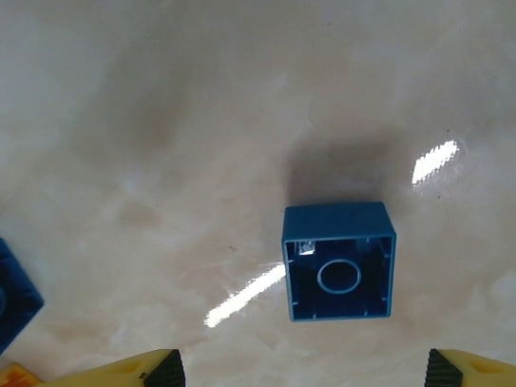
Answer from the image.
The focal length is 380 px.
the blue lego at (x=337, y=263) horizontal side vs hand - right
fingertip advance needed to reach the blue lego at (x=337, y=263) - 3.3 cm
